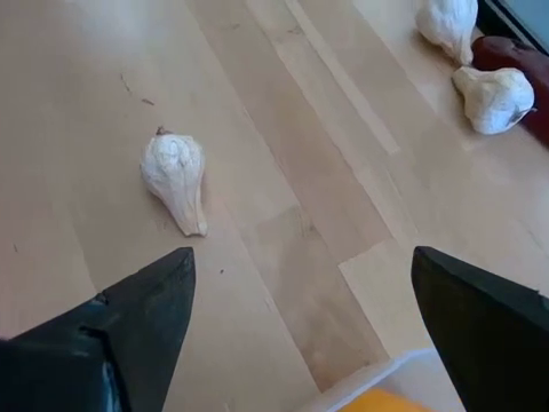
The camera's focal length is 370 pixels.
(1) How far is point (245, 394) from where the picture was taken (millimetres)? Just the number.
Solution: 210
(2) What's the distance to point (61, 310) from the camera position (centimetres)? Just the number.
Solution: 21.3
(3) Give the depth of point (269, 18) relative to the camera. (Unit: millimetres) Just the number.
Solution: 321
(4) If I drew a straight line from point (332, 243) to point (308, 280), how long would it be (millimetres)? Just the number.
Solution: 31
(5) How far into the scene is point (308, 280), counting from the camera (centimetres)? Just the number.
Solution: 23.9
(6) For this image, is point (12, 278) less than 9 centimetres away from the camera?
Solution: no
